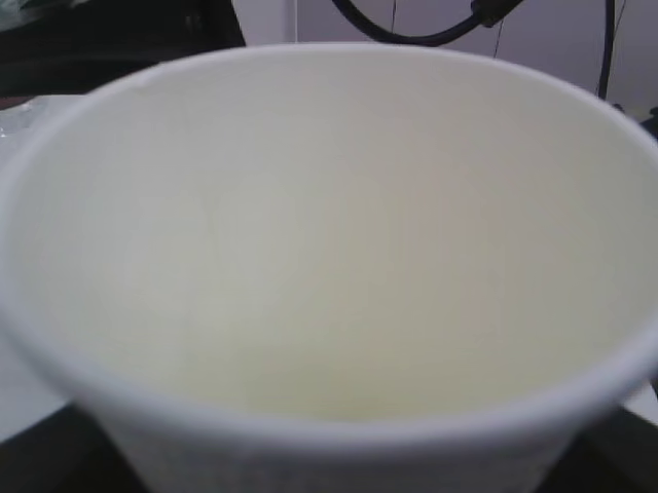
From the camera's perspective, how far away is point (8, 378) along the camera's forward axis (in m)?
0.238

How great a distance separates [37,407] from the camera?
0.226 m

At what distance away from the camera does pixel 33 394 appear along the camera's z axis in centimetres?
23.1

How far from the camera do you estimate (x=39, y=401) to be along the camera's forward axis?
229 millimetres
